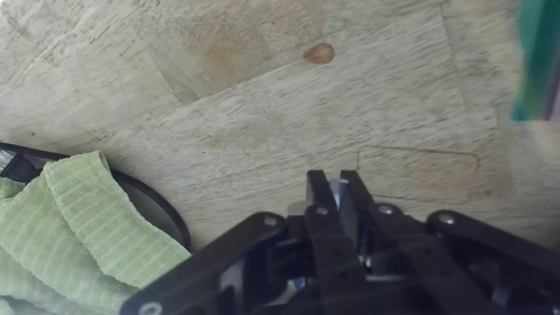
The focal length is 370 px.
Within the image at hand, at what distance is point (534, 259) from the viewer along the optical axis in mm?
102

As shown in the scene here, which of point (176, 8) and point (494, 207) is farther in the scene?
point (494, 207)

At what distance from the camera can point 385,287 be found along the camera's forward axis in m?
0.094

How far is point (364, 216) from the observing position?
0.133 metres

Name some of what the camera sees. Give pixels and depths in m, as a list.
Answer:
- green strip [541, 52]: 0.182 m

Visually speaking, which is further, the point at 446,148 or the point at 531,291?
the point at 446,148

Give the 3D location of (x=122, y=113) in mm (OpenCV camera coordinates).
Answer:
(-120, -33, 274)

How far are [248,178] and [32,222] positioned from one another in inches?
7.87

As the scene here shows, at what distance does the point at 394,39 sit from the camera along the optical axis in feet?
0.645

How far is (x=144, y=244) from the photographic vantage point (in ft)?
1.046

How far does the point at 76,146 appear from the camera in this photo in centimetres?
30.8

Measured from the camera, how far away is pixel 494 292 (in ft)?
0.350

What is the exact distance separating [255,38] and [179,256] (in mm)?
210

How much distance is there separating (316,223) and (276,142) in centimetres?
13.9

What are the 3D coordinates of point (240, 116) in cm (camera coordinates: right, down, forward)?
(-2.7, -2.8, 24.8)

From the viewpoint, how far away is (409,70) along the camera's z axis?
0.203m

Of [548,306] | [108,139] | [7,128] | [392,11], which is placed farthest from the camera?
[7,128]

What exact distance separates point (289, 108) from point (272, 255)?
134 millimetres
